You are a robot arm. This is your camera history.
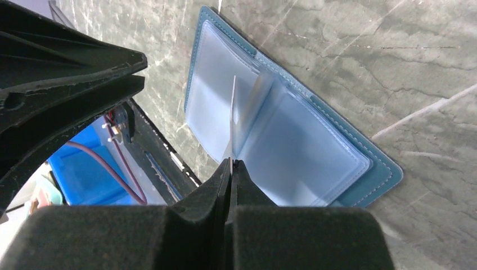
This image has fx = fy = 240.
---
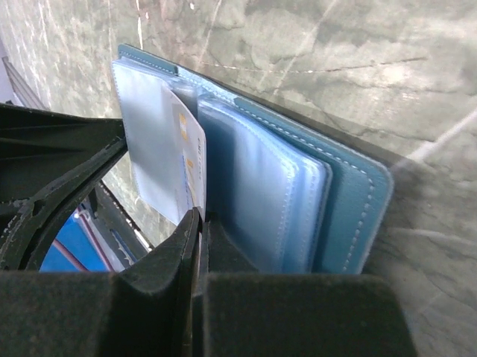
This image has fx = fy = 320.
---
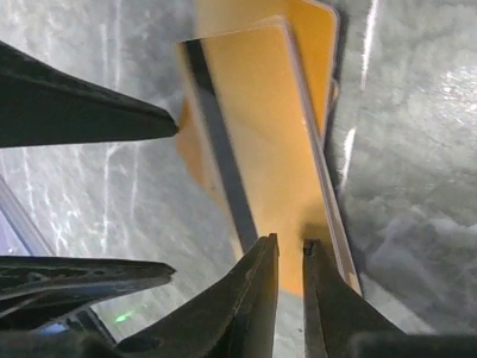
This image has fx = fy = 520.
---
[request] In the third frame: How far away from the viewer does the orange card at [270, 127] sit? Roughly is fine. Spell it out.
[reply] One hundred forty-seven millimetres
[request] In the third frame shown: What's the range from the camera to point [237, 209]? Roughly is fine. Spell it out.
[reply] One hundred seventy-seven millimetres
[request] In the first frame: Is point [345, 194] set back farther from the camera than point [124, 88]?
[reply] No
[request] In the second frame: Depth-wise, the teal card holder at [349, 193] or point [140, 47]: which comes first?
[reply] The teal card holder at [349, 193]
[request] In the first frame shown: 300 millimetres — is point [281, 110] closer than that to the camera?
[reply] Yes
